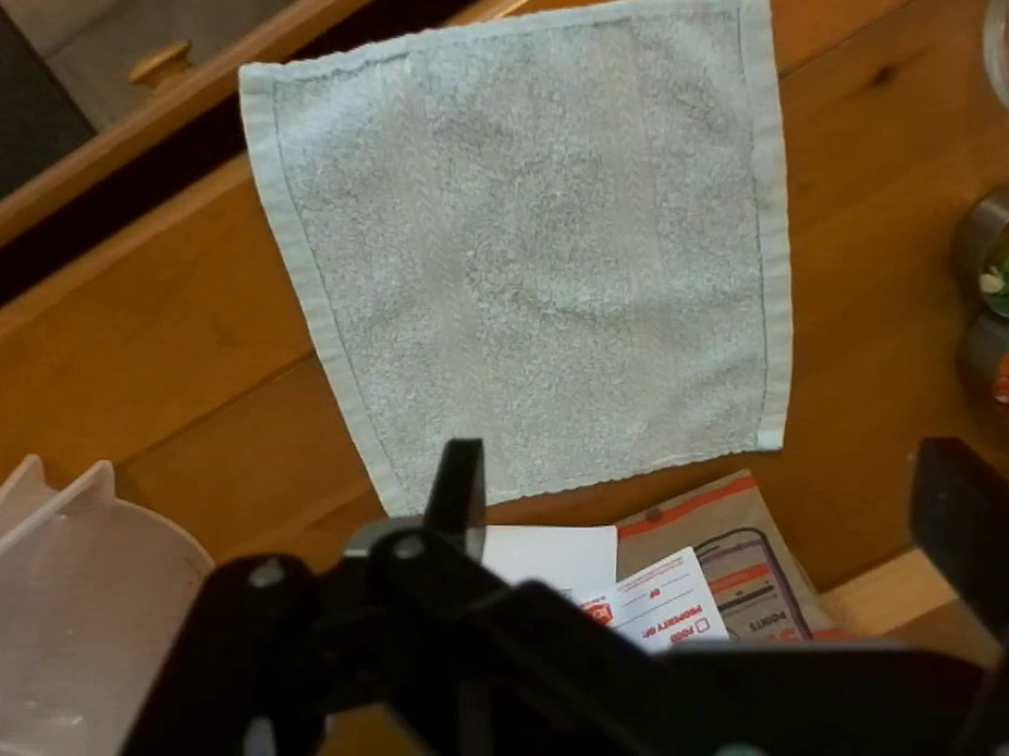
The real-world width of the white towel located at [546, 246] is close to 9.2 inches.
